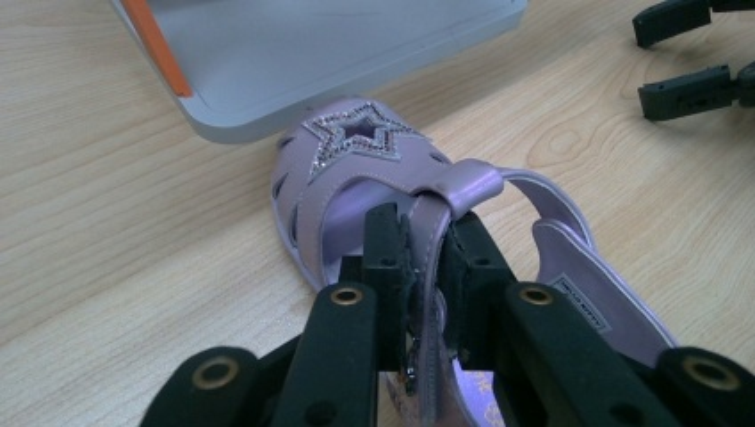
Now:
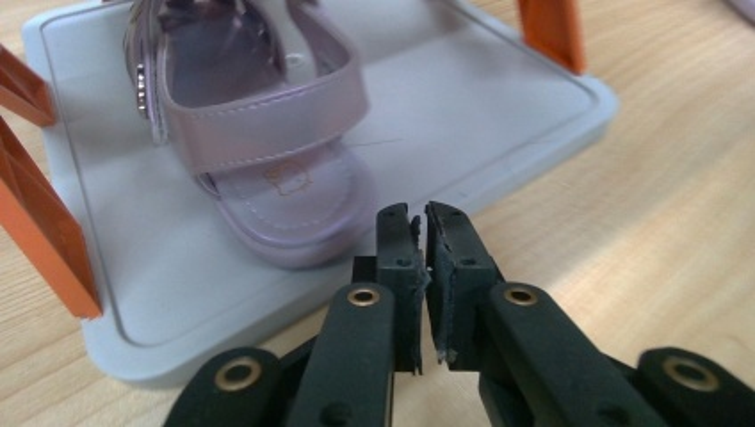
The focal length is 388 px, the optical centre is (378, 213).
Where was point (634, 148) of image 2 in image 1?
[536, 34]
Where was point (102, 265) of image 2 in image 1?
[182, 71]
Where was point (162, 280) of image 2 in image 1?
[226, 81]
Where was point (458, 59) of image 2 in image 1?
out of view
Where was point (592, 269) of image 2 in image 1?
[500, 96]
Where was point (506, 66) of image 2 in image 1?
out of view
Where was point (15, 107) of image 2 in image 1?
out of view
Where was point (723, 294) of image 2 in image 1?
[573, 111]
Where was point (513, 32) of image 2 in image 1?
out of view
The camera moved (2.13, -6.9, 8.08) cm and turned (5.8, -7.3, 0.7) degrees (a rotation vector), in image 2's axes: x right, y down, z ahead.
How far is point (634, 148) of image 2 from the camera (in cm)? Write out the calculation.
In image 1: (536, 34)
Lens distortion: small
Corrected for the turn = (536, 34) rotated by (-5.8, 7.3, -0.7) degrees = (587, 68)
Disparity in y = 68 - 148 = -80 px
Pixels from centre = 68 - 213 = -145 px
Depth = (focal length * move down - pixels from centre * move ahead) / disparity = (388 * (-6.9) - (-145) * 8.08) / (-80) = (-2677.2 - (-1171.6)) / (-80) = -1505.6 / (-80) = 18.8 cm
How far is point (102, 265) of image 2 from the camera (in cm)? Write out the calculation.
In image 1: (182, 71)
Lens distortion: small
Corrected for the turn = (182, 71) rotated by (-5.8, 7.3, -0.7) degrees = (244, 122)
Disparity in y = 122 - 265 = -143 px
Pixels from centre = 122 - 213 = -91 px
Depth = (focal length * move down - pixels from centre * move ahead) / disparity = (388 * (-6.9) - (-91) * 8.08) / (-143) = (-2677.2 - (-735.28)) / (-143) = -1941.92 / (-143) = 13.6 cm
